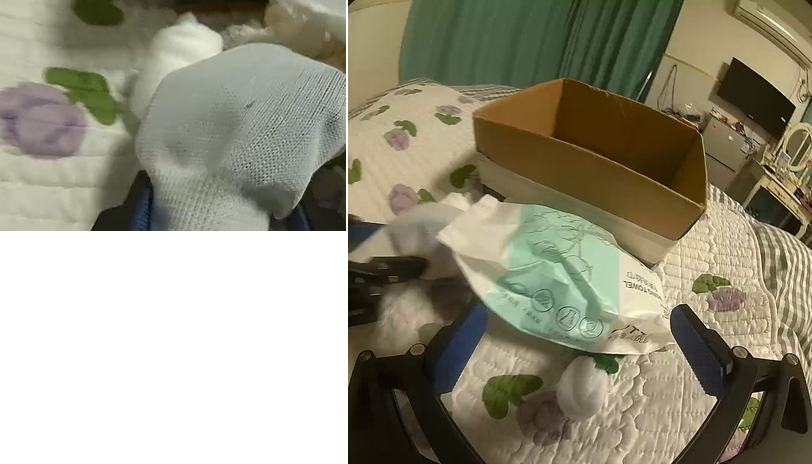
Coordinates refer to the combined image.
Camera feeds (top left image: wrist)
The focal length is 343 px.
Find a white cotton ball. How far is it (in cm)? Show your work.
Position in the image: (189, 43)
Endpoints: (130, 91), (207, 27)
Size in pixels = √((207 − 130)² + (91 − 27)²) = 100 px
True size ≈ 4.7 cm
Distance from the camera = focal length × true size ÷ size in pixels = 343 × 4.7 ÷ 100 = 16.1 cm
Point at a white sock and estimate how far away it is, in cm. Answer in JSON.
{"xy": [238, 143], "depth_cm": 9.8}
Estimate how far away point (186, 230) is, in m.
0.091
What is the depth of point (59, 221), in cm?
12.8
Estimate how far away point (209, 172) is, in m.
0.098
